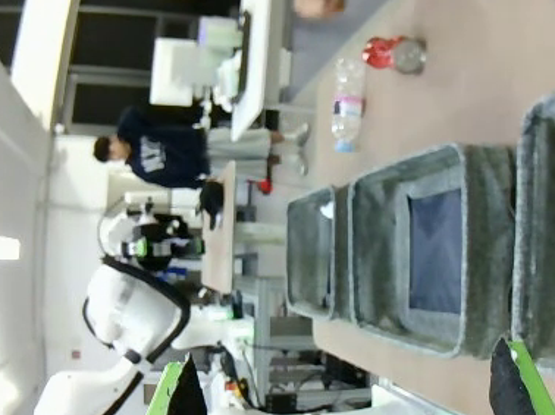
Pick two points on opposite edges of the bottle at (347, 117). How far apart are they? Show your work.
Real size ≈ 17.0 cm
Endpoints: (345, 152), (351, 59)
Size in pixels = sqrt((351 - 345)^2 + (152 - 59)^2) = 93 px
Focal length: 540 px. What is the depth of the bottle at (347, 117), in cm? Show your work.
Depth = focal length * real size / size in pixels = 540 * 17.0 / 93 = 98.7 cm
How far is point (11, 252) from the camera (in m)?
4.169
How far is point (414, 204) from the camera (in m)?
0.743
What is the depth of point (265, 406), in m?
2.348
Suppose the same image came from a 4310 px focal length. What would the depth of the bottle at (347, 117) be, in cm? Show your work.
Depth = focal length * real size / size in pixels = 4310 * 17.0 / 93 = 787.8 cm
